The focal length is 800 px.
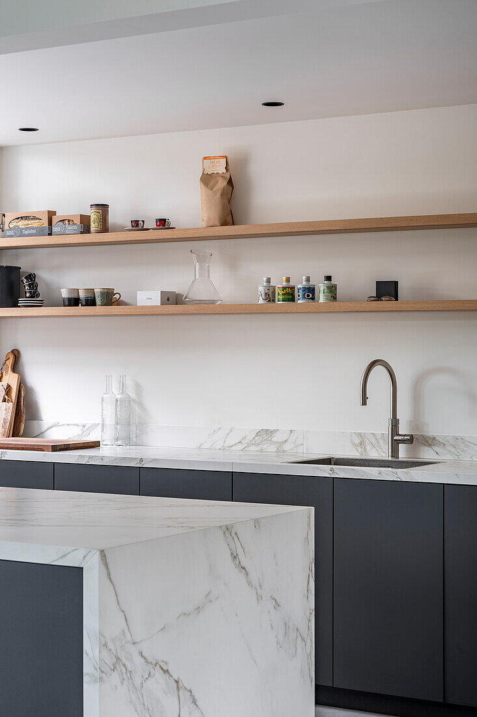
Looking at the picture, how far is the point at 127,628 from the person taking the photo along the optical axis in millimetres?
1330

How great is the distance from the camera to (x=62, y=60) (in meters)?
3.06

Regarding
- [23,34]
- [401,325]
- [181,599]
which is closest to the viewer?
[181,599]

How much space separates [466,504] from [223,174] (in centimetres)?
191

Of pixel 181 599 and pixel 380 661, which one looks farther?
pixel 380 661

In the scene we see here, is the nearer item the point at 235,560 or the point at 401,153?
the point at 235,560

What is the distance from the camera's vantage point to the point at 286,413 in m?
3.84

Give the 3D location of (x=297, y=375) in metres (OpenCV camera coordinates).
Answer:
(0.28, 0.08, 3.82)

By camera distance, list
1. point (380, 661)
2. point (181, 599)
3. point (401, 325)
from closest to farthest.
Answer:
point (181, 599) < point (380, 661) < point (401, 325)

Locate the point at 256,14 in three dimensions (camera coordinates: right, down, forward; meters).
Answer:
(0.05, -0.88, 2.06)

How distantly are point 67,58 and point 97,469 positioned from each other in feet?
5.62

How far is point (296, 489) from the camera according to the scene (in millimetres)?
3227

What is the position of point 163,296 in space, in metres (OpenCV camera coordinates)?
(-0.37, -0.30, 3.94)

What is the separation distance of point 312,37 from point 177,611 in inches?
83.1

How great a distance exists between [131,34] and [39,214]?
2133 millimetres

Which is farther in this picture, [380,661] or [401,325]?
[401,325]

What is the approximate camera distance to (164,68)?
3137 mm

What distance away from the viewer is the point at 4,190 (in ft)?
14.7

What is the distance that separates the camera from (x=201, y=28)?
2717 millimetres

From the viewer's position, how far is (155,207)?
4117mm

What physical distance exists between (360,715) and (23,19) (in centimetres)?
271

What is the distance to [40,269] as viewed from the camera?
439 centimetres

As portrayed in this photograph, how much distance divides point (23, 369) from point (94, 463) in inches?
42.4
